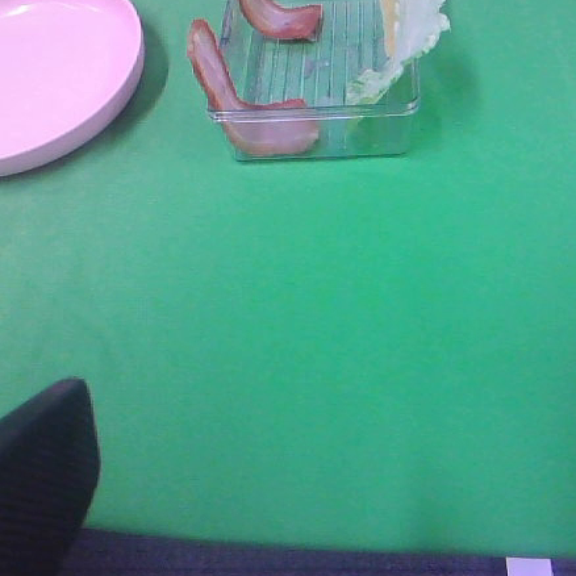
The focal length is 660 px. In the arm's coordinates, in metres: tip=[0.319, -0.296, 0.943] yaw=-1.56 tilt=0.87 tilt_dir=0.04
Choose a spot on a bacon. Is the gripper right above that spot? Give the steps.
Bacon: at (276, 23)
Where the gripper would land: (343, 532)
Gap right in the image ~ -0.047 m
Gap up in the image ~ 0.362 m
Image right, in the arm's axes = (cos(yaw), sin(yaw)) = (cos(-1.56), sin(-1.56)) = (0.011, -1.000)
Image up, in the arm's axes = (-sin(yaw), cos(yaw)) = (1.000, 0.011)
Move = gap right * image right + gap up * image up = -0.047 * (0.011, -1.000) + 0.362 * (1.000, 0.011) = (0.361, 0.051) m
New position = tip + move = (0.319, -0.296) + (0.361, 0.051) = (0.680, -0.245) m
Distance to move = sqrt(0.361**2 + 0.051**2) = 0.365 m
Lined up (within 0.02 m)? 0.365 >= 0.02, so no
